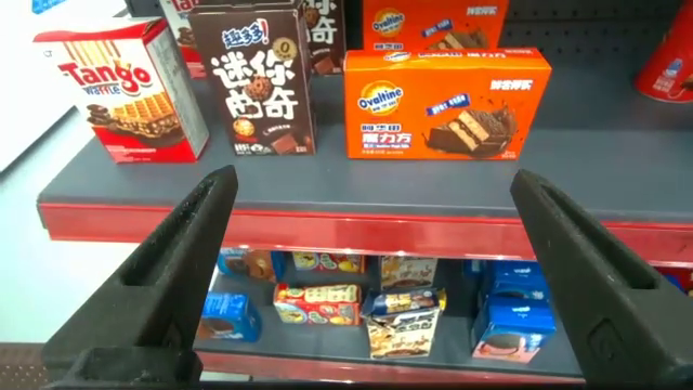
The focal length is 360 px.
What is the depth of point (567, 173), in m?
0.34
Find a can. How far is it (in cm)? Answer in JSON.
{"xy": [665, 77], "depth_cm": 40.3}
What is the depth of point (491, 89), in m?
0.30
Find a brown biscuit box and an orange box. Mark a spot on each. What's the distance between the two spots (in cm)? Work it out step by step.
Brown biscuit box: pixel (251, 37), depth ≈ 28.6 cm
Orange box: pixel (441, 104), depth ≈ 31.8 cm
Gap in the image plane ≈ 16.9 cm
Depth gap = 31.8 - 28.6 = 3.2 cm
Total distance = √(gap in the image plane² + depth gap²) = √(16.9² + 3.2²) = 17.2 cm
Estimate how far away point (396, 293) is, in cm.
54.4
